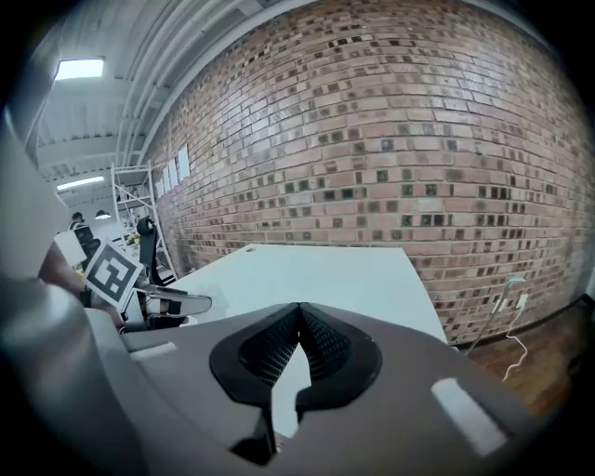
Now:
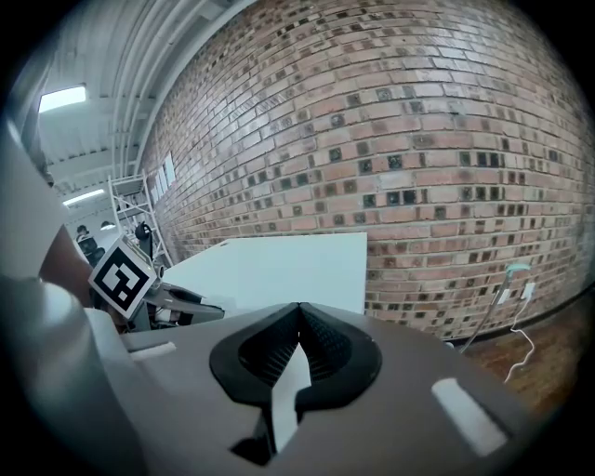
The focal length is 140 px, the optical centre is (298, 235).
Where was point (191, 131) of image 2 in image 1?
[216, 126]
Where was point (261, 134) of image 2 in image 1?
[307, 142]
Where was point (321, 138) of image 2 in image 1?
[370, 159]
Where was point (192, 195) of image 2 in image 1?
[210, 194]
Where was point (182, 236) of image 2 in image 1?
[189, 235]
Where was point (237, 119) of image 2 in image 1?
[279, 122]
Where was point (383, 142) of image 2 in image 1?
[423, 171]
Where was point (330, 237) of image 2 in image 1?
[370, 251]
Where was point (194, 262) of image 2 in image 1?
[223, 269]
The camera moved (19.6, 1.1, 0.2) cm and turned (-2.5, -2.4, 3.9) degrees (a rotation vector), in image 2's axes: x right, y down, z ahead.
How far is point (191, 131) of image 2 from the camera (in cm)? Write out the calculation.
Match in image 1: (216, 126)
Lens distortion: too large to triangulate
Depth ≈ 71.9 cm
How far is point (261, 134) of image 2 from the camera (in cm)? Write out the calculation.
Match in image 1: (307, 142)
Lens distortion: too large to triangulate
Depth ≈ 53.0 cm
